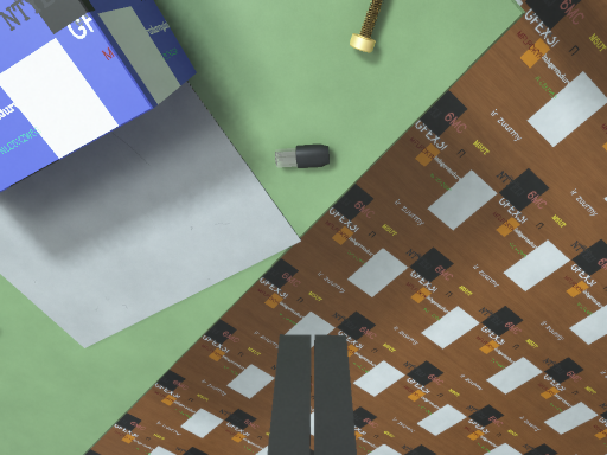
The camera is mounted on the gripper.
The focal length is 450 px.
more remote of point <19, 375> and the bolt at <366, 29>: Point <19, 375>.
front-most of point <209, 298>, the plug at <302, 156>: The plug at <302, 156>.
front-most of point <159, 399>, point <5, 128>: Point <5, 128>.
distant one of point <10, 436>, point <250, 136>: Point <10, 436>.
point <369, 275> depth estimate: 120.3 cm.
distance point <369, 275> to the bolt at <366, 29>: 97.0 cm.
